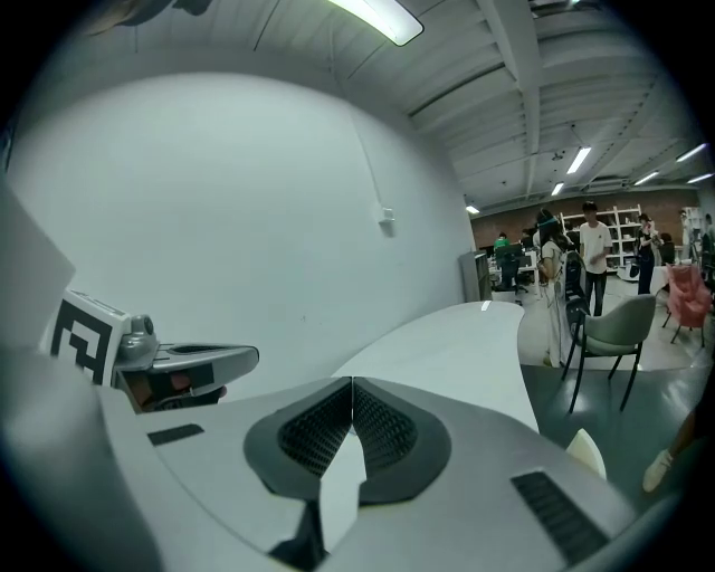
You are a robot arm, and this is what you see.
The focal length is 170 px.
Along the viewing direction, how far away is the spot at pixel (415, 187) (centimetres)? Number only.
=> 105.5
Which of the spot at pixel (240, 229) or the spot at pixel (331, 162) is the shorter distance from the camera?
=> spot at pixel (240, 229)
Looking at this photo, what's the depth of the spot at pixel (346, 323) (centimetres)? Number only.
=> 66.2
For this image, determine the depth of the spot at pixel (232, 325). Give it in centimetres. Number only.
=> 42.0
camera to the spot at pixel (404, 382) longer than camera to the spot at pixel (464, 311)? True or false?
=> False.
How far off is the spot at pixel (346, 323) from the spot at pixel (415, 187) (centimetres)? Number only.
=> 106.9
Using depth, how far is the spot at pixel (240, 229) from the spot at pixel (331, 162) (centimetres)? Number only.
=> 50.0
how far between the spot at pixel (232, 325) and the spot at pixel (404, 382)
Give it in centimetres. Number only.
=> 51.5
